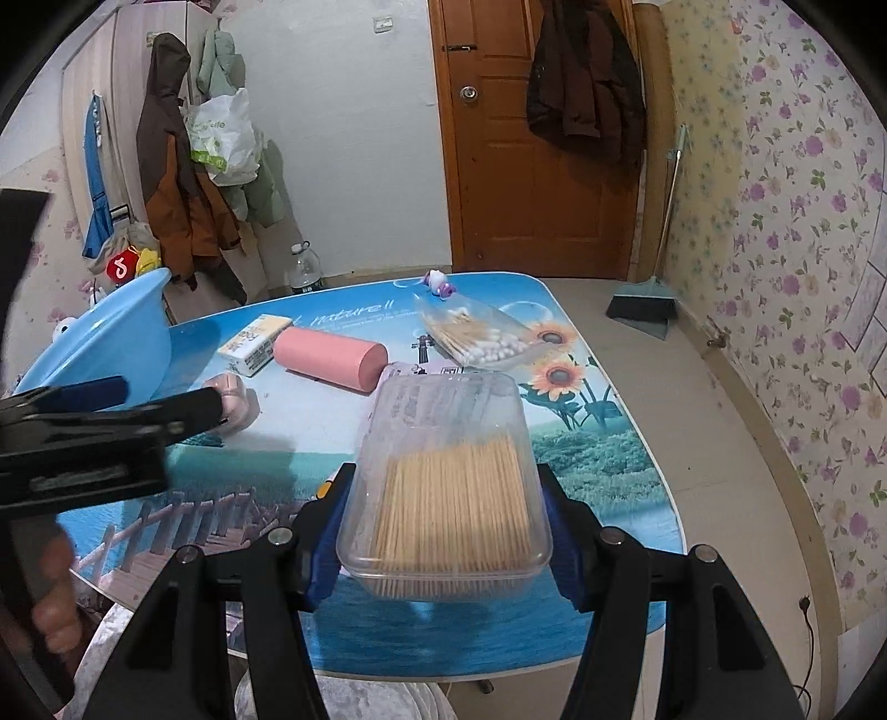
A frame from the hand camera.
How wide does the pink cylinder measure? No need to be exact. Tell me briefly.
3 centimeters
I want to know how far the pink cylinder is from the camera. No need to be exact. Answer in a sentence.
It's about 21 centimeters away.
